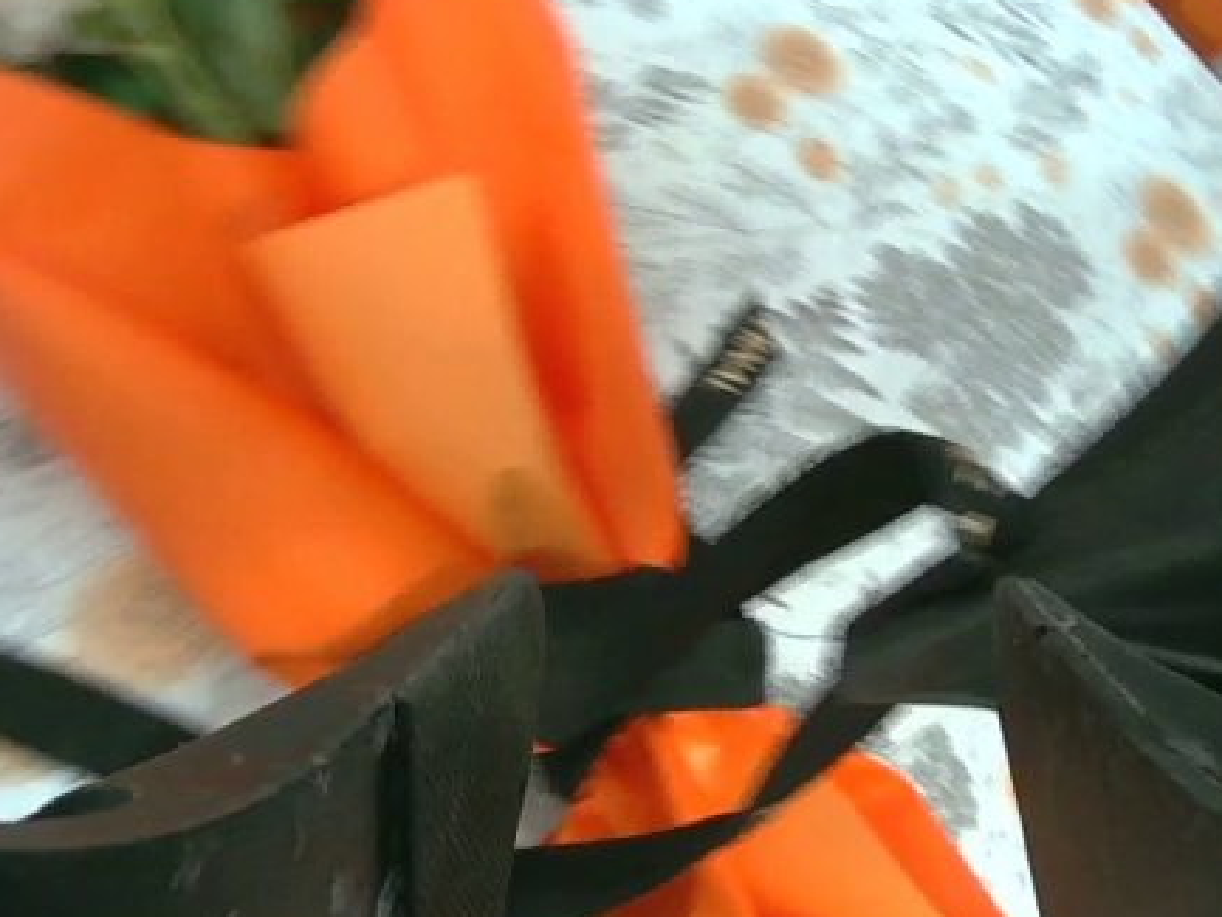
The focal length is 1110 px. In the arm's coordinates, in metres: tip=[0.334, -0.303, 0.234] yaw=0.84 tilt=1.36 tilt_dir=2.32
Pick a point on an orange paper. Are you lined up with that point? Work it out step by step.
Orange paper: at (342, 362)
Going straight down, the gripper lands at: (482, 825)
Offset right in the image ≈ -0.063 m
Offset up in the image ≈ 0.103 m
Image right, in the arm's axes = (cos(yaw), sin(yaw)) = (cos(0.84), sin(0.84)) = (0.667, 0.745)
Image up, in the arm's axes = (-sin(yaw), cos(yaw)) = (-0.745, 0.667)
Move = offset right * image right + offset up * image up = -0.063 * (0.667, 0.745) + 0.103 * (-0.745, 0.667) = (-0.119, 0.022) m
Goal = tip + move = (0.334, -0.303) + (-0.119, 0.022) = (0.215, -0.281) m
Length of the move = sqrt((-0.119)^2 + 0.022^2) = 0.121 m
Lined up (within 0.02 m)? 0.121 >= 0.02, so no
